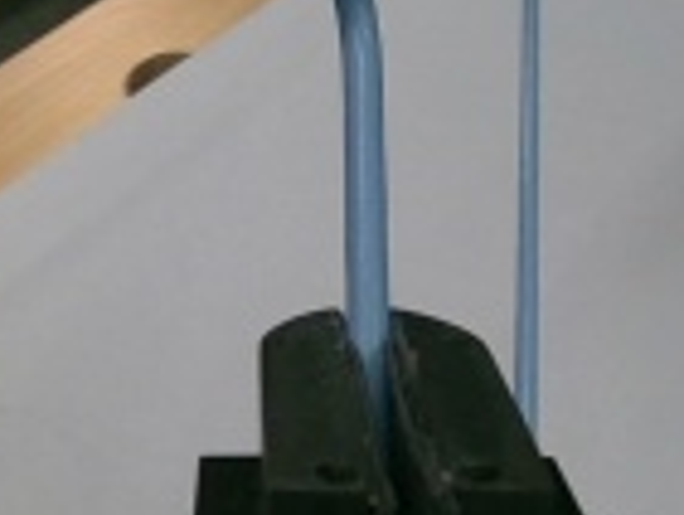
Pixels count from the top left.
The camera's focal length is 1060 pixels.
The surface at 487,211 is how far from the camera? Somewhere near 472 millimetres.
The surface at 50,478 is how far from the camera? Somewhere near 383 millimetres.
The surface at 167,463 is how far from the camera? Somewhere near 387 millimetres.
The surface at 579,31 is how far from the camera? Somewhere near 550 millimetres.
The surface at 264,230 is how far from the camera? Somewhere near 463 millimetres.
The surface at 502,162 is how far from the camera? Somewhere near 491 millimetres.
